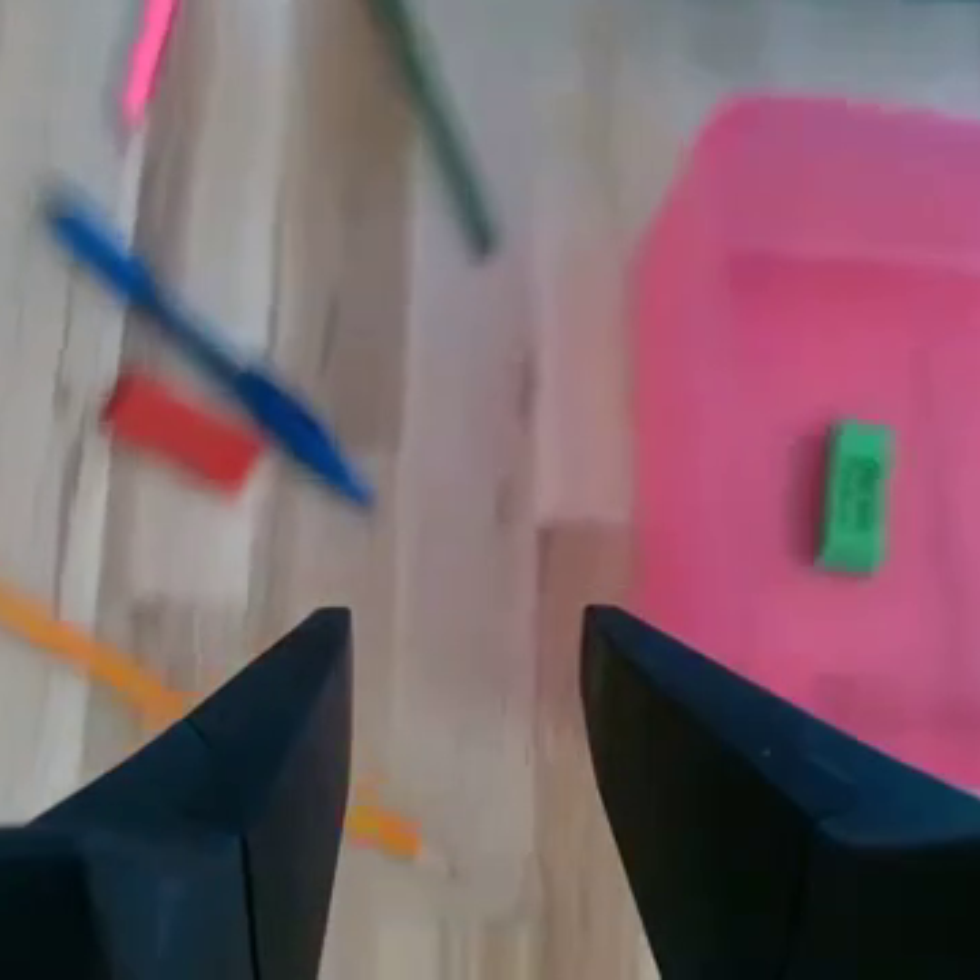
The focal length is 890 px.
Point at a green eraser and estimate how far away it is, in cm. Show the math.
Location: (858, 458)
Opposite edges: (850, 573), (864, 424)
Apparent size = √((864 - 850)² + (573 - 424)²) = 150 px
Physical size ≈ 5.0 cm
Distance from the camera = focal length × physical size / apparent size = 890 × 5.0 / 150 = 29.7 cm
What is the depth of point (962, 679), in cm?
28.9
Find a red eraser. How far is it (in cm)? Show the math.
Location: (156, 423)
Opposite edges: (110, 396), (251, 466)
Apparent size = √((251 - 110)² + (466 - 396)²) = 157 px
Physical size ≈ 4.8 cm
Distance from the camera = focal length × physical size / apparent size = 890 × 4.8 / 157 = 27.2 cm
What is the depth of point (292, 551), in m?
0.268
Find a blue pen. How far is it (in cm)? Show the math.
Location: (85, 235)
Opposite edges: (47, 197), (371, 500)
Apparent size = √((371 - 47)² + (500 - 197)²) = 444 px
Physical size ≈ 14.1 cm
Distance from the camera = focal length × physical size / apparent size = 890 × 14.1 / 444 = 28.3 cm
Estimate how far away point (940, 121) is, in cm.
25.0
